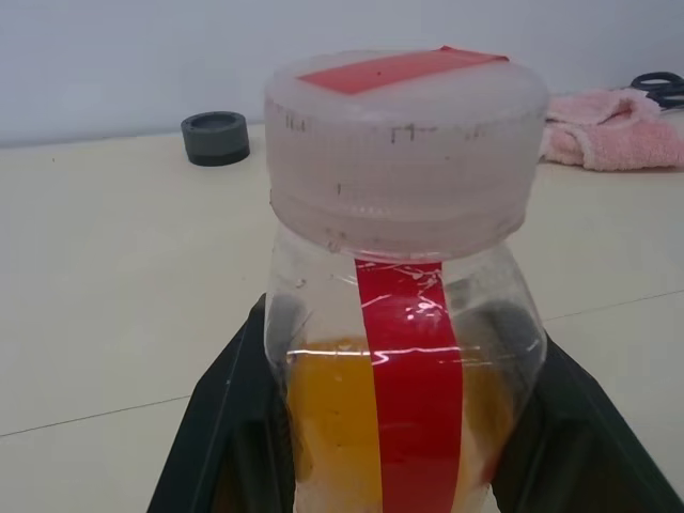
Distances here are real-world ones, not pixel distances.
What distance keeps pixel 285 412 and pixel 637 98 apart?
0.496m

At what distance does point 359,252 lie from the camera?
6.6cm

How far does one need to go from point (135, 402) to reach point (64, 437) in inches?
1.19

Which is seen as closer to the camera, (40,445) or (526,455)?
(526,455)

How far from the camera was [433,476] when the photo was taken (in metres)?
0.063

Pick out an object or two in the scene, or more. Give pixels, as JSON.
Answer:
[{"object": "red-and-white cap", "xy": [405, 127]}]

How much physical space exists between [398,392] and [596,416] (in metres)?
0.031

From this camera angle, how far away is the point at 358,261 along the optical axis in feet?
0.212

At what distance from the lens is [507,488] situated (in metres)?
0.069

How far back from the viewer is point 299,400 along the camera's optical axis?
6.4 centimetres

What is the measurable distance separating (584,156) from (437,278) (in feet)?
1.278

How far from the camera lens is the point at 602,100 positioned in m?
0.435

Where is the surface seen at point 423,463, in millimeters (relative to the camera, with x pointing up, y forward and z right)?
(-30, 62, 12)

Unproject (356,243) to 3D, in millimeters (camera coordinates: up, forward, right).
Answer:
(3, 67, 2)

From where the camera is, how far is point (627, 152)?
37.2 cm

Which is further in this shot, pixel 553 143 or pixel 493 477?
pixel 553 143

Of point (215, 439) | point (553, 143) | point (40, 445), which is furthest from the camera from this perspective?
point (553, 143)

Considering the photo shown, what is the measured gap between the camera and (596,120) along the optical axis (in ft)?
1.353
